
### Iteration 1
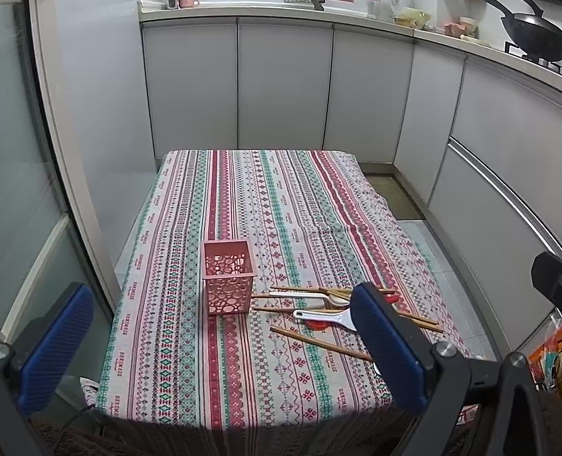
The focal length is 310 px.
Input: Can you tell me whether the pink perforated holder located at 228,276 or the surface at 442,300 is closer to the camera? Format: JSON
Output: {"value": "pink perforated holder located at 228,276"}
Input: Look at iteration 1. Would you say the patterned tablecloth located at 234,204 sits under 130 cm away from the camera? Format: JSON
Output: {"value": true}

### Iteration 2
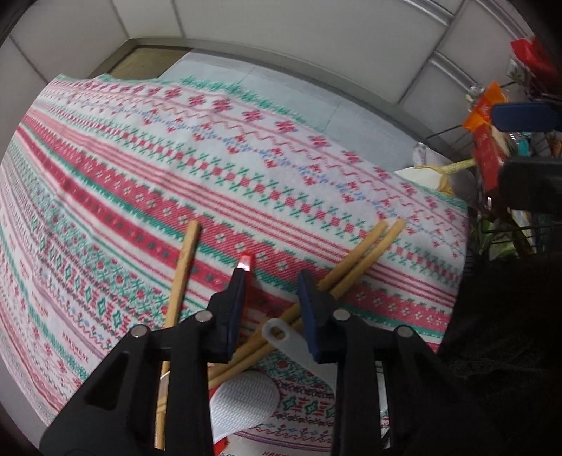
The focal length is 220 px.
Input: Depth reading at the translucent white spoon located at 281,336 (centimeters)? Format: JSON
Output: {"value_cm": 12.4}
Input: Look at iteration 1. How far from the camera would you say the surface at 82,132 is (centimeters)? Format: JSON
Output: {"value_cm": 61.6}
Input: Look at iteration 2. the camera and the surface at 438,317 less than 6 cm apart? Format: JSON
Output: {"value": false}

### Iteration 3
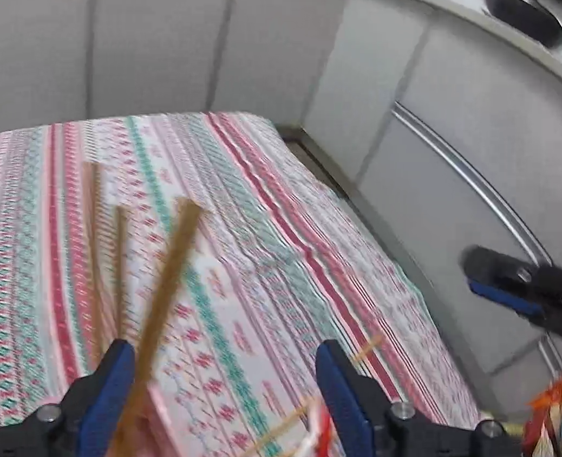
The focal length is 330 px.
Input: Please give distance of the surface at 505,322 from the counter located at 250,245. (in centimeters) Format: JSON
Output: {"value_cm": 71.6}
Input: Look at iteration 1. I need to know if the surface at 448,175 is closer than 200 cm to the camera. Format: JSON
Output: {"value": true}
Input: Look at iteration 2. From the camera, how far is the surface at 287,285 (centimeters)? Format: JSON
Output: {"value_cm": 14.1}
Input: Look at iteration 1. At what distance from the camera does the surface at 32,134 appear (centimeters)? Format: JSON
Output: {"value_cm": 30.2}
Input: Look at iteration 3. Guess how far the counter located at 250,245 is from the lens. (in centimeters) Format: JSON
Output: {"value_cm": 43.2}
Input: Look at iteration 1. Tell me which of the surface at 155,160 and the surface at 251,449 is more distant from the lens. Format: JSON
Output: {"value": "surface at 155,160"}
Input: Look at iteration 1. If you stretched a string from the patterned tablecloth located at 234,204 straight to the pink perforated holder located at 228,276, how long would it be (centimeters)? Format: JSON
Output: {"value_cm": 32.8}
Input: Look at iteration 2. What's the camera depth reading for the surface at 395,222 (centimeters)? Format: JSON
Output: {"value_cm": 15.3}
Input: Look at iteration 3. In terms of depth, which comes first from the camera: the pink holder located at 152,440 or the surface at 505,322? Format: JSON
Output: {"value": "pink holder located at 152,440"}
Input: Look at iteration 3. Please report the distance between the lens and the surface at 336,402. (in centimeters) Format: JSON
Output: {"value_cm": 9.5}
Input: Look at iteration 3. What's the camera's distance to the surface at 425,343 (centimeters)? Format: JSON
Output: {"value_cm": 41.1}
